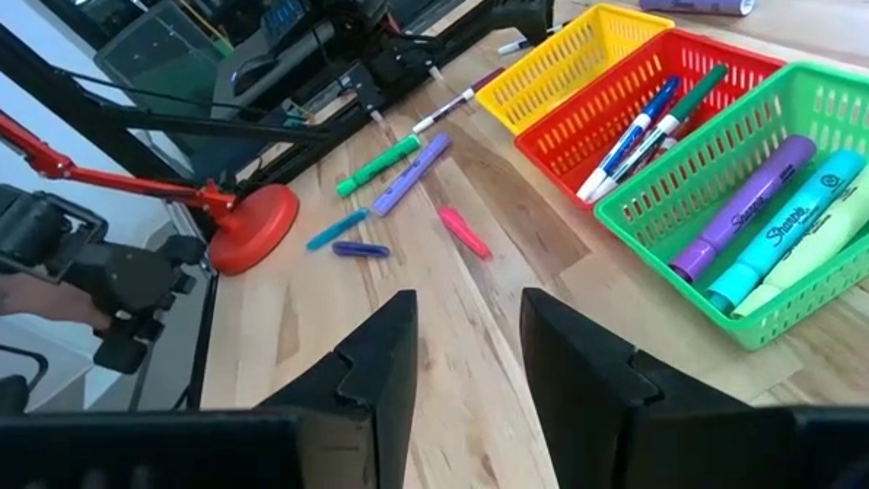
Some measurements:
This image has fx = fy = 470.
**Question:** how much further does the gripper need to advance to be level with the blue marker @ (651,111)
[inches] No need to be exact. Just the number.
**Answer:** 11

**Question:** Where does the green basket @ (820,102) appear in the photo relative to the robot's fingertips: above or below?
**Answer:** Above

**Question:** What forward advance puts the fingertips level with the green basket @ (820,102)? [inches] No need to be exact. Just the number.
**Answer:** 7

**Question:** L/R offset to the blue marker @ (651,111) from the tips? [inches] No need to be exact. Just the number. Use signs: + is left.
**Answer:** -6

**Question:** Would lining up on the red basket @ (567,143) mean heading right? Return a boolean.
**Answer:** True

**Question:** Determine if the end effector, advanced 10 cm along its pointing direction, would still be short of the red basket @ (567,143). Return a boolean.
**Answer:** True

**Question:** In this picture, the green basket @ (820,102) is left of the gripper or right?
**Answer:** right

